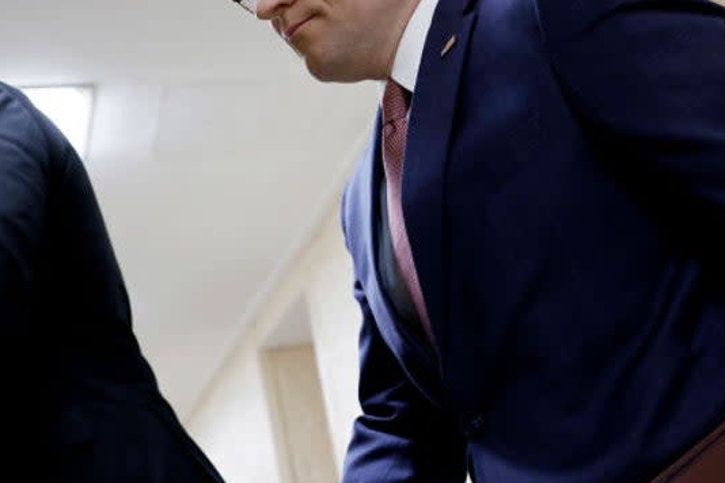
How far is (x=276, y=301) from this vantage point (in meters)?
7.12

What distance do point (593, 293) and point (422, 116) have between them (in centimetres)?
24

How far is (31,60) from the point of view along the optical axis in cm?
406

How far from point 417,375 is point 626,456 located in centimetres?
36

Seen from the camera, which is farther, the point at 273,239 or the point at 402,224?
the point at 273,239

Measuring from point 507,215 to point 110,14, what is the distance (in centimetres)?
310

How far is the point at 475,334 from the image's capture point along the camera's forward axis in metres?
1.00

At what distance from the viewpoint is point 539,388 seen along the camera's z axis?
0.97 metres

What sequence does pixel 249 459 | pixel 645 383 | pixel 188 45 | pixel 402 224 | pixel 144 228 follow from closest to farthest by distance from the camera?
pixel 645 383
pixel 402 224
pixel 188 45
pixel 144 228
pixel 249 459

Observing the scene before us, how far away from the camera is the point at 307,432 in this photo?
7768 mm

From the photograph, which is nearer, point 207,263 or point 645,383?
point 645,383

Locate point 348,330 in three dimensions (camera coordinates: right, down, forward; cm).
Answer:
(-6, 43, 553)

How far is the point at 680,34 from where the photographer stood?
0.93m

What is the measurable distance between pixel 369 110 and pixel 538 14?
383cm

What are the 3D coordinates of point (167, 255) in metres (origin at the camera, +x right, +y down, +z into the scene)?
(-1.01, 0.07, 6.13)

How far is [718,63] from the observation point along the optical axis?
92 cm

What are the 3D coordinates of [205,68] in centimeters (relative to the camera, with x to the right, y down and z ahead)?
(-58, -65, 431)

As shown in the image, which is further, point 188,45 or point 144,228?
point 144,228

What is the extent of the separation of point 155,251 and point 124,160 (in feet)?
3.67

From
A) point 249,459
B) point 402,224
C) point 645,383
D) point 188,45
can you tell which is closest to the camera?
point 645,383

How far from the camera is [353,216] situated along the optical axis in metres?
1.30

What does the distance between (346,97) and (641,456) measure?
3.86 m

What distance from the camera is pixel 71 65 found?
4144 millimetres
